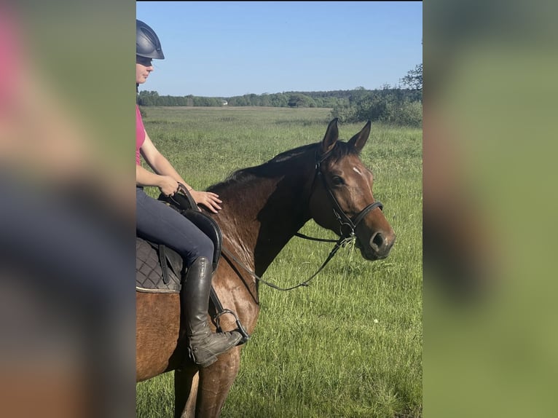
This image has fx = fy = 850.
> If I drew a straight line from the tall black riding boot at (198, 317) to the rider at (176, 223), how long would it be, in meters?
0.398
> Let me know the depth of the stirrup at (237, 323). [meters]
3.676
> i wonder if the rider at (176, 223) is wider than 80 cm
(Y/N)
N
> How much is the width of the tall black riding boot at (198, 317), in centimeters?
23.7
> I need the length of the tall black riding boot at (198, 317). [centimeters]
43.1
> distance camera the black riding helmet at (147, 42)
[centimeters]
342.6
